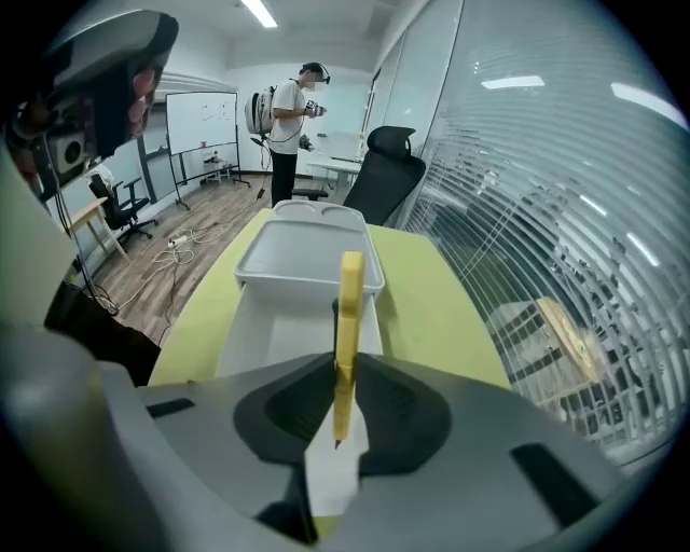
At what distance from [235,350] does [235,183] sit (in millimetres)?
3892

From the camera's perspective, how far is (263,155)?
2856 millimetres

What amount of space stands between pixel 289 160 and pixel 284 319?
5.570ft

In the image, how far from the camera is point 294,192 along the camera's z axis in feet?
3.154

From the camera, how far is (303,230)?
0.273m

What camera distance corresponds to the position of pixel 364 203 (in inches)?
34.94

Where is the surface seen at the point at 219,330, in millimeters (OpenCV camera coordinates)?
(-186, 86, 195)

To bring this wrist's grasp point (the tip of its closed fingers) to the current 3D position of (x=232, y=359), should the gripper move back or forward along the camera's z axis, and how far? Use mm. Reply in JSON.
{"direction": "forward", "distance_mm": 30}

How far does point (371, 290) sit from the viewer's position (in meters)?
0.205

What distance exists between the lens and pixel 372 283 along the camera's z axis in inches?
8.38

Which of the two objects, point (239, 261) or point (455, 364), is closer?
point (239, 261)

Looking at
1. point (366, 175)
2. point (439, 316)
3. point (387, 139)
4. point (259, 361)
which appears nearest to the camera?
point (259, 361)

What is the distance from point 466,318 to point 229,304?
18.11 inches

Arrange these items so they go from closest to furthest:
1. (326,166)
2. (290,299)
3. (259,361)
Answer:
1. (259,361)
2. (290,299)
3. (326,166)

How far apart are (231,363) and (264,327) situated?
70 mm

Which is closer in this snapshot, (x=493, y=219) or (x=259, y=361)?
(x=259, y=361)

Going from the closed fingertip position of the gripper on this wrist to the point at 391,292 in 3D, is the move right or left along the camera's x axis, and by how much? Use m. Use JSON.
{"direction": "right", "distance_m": 0.098}

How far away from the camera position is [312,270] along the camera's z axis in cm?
20.9

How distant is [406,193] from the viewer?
645mm

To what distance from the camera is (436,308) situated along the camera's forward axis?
1.006 ft

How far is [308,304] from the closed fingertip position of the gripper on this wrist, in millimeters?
131

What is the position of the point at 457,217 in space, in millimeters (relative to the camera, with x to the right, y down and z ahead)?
(365, -180, 461)

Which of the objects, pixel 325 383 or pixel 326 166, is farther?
pixel 326 166

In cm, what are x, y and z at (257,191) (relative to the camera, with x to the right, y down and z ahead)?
(-160.4, -144.4, 252.9)

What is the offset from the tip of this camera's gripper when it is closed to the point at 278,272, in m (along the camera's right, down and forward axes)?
(-0.078, -0.053, 0.088)

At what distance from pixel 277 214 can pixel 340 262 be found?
0.176m

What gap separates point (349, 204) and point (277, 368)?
3.541ft
